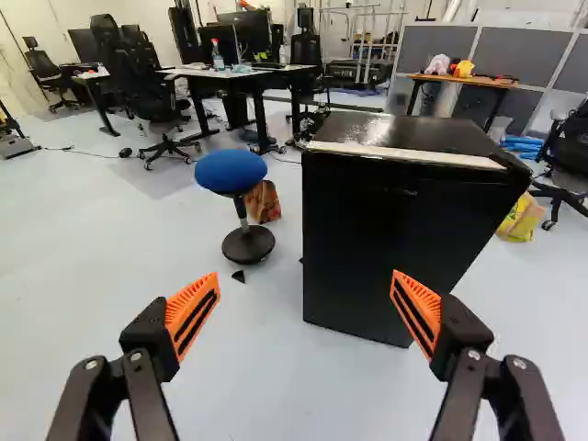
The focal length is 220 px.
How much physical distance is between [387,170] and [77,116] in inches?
250.75

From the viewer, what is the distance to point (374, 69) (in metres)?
4.701

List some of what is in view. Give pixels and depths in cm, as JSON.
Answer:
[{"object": "pale-blue floor", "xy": [266, 377], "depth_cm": 84.7}, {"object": "boxy black fridge", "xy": [396, 239], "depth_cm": 57.7}, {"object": "upright brown bag", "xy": [266, 203], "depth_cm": 144.9}]

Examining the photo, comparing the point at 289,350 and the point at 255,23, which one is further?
the point at 255,23

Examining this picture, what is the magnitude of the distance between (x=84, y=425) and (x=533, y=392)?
178 millimetres

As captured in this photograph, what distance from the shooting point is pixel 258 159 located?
0.947 meters

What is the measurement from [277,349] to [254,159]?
81.5cm

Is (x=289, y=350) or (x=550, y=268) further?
(x=550, y=268)

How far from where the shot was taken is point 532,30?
6.395 feet

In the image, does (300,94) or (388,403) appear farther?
(300,94)

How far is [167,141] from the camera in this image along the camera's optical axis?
236.2cm

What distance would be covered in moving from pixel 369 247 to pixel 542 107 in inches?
127.16

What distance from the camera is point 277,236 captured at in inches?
57.63

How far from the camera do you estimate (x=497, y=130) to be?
2419 millimetres

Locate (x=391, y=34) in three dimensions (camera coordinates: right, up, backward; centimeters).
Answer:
(226.9, 502.4, -551.8)

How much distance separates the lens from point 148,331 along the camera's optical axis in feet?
0.364

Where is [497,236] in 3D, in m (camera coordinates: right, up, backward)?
(1.299, -0.045, -1.449)

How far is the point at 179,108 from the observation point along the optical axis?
6.739 ft
